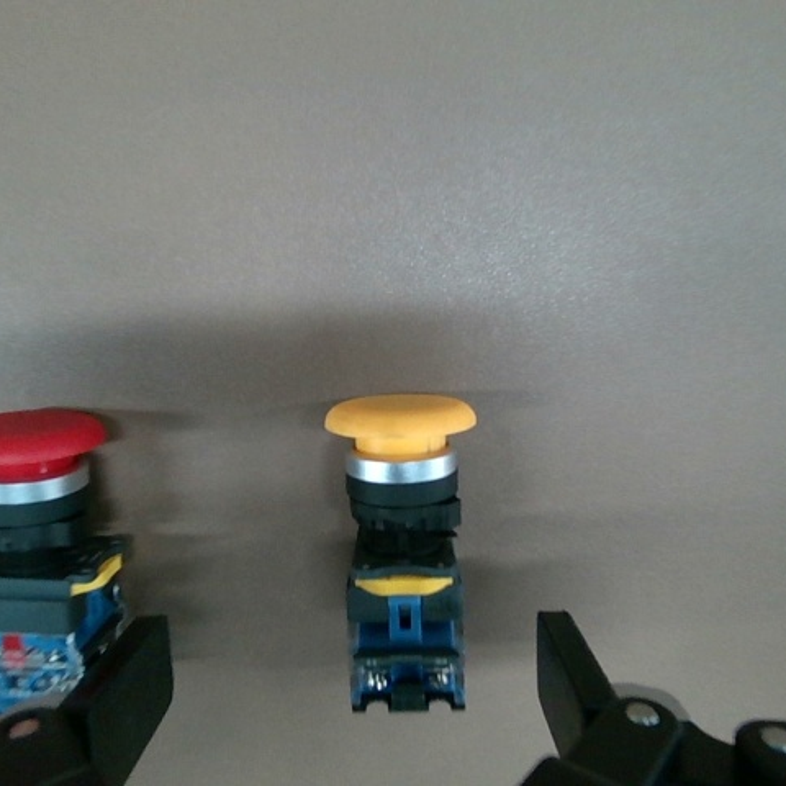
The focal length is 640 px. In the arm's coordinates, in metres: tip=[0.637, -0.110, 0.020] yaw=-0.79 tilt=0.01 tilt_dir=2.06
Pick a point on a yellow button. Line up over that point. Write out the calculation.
Yellow button: pixel (400, 549)
Where the gripper would land: (353, 626)
Offset right in the picture ≈ 0.013 m
Offset up in the picture ≈ 0.020 m
Picture right, in the arm's axes = (cos(yaw), sin(yaw)) = (cos(-0.79), sin(-0.79)) = (0.704, -0.710)
Picture up, in the arm's axes = (-sin(yaw), cos(yaw)) = (0.710, 0.704)
Move = offset right × picture right + offset up × picture up = 0.013 × (0.704, -0.710) + 0.020 × (0.710, 0.704) = (0.023, 0.005) m
New position = tip + move = (0.637, -0.110) + (0.023, 0.005) = (0.660, -0.105) m
Distance to move = √(0.023² + 0.005²) = 0.024 m
Lined up to begin with (within 0.02 m)? 0.024 ≥ 0.02, so no
